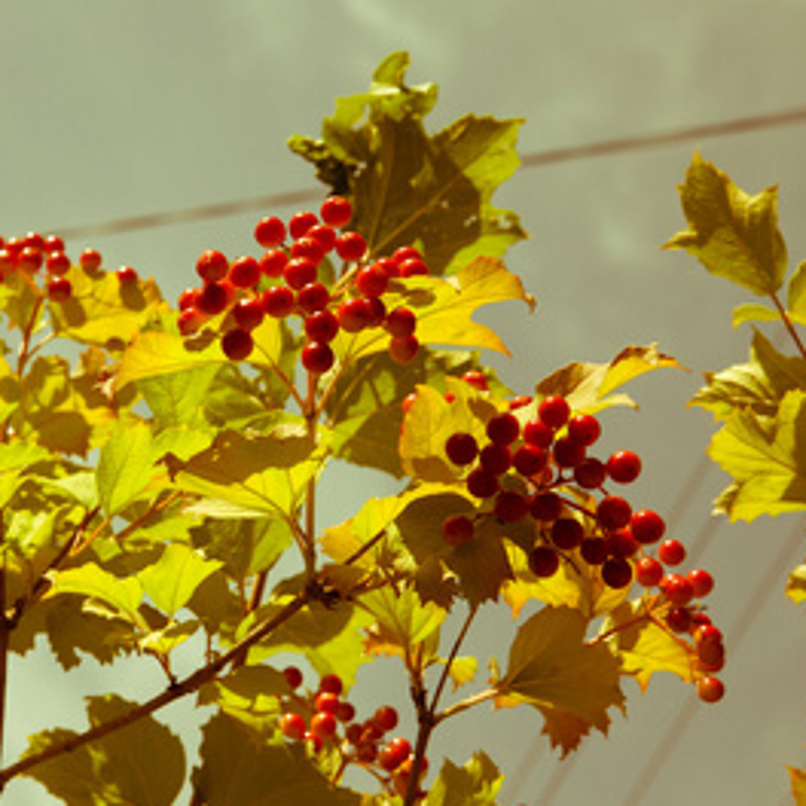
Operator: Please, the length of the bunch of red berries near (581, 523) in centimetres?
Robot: 8.0
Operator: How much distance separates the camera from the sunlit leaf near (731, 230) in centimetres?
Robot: 42.4
